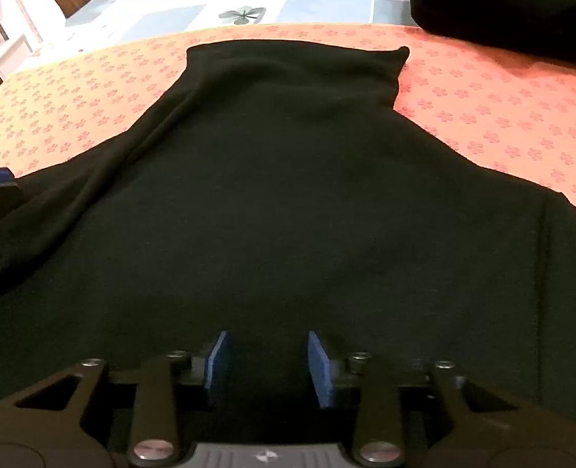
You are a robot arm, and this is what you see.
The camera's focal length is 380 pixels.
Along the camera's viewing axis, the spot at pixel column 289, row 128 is twenty-four centimetres out.
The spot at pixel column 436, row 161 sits twenty-one centimetres from the camera.
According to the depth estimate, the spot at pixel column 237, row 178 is twenty-two centimetres from the camera.
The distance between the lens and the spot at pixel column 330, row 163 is twenty-two centimetres.
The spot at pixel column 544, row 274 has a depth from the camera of sixteen centimetres.
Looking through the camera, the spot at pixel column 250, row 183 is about twenty-two centimetres away.
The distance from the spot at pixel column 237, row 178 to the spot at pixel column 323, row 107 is eight centimetres.
